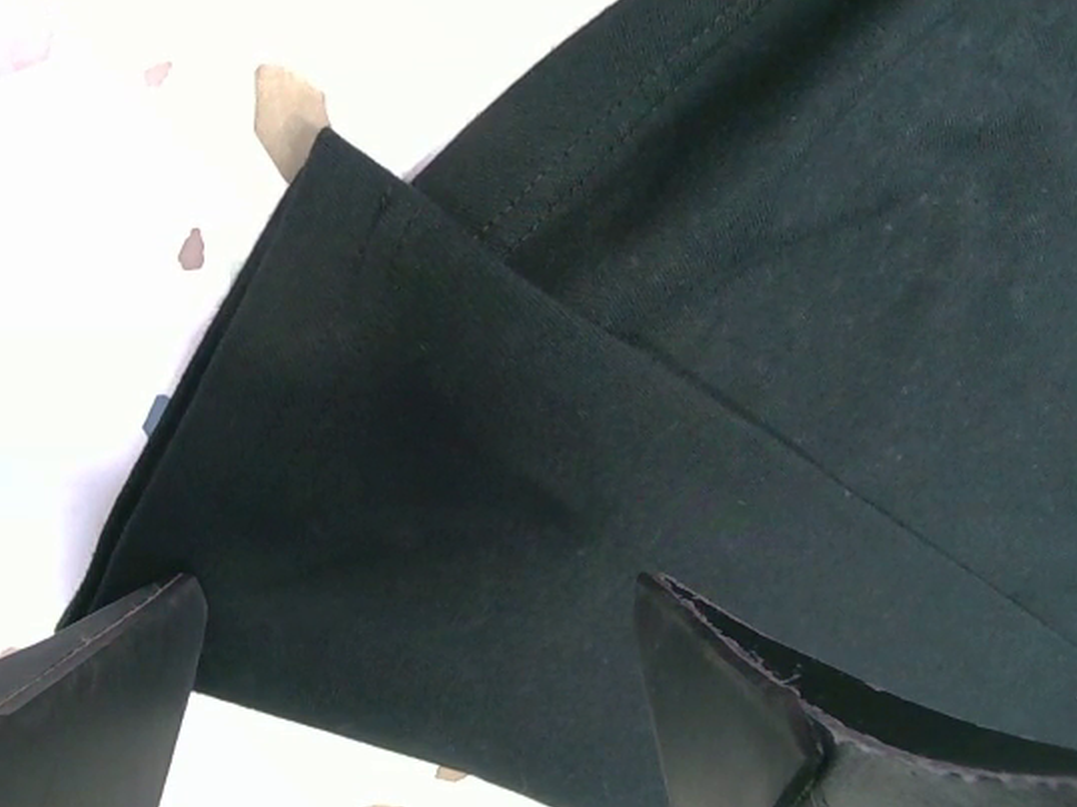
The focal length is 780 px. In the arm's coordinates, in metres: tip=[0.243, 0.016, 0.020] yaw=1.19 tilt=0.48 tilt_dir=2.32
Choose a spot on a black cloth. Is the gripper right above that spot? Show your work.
Black cloth: at (721, 315)
Going straight down, the gripper lands at: (403, 556)
Gap right in the image ≈ 0.067 m
Gap up in the image ≈ 0.046 m
Image right, in the arm's axes = (cos(yaw), sin(yaw)) = (cos(1.19), sin(1.19)) = (0.372, 0.928)
Image up, in the arm's axes = (-sin(yaw), cos(yaw)) = (-0.928, 0.372)
Move = gap right × image right + gap up × image up = 0.067 × (0.372, 0.928) + 0.046 × (-0.928, 0.372) = (-0.018, 0.079) m
Target = tip + move = (0.243, 0.016) + (-0.018, 0.079) = (0.225, 0.095) m
Distance to move = √((-0.018)² + 0.079²) = 0.081 m
Lined up (within 0.02 m)? 0.081 ≥ 0.02, so no
